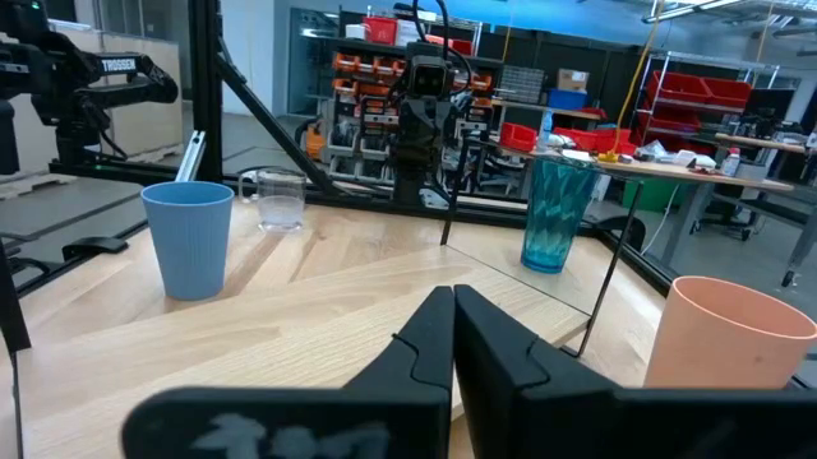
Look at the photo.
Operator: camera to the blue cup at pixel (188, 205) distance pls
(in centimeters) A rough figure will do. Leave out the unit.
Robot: 37
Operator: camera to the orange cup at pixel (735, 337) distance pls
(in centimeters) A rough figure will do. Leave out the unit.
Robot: 23
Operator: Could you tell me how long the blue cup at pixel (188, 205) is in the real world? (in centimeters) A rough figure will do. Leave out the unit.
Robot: 12
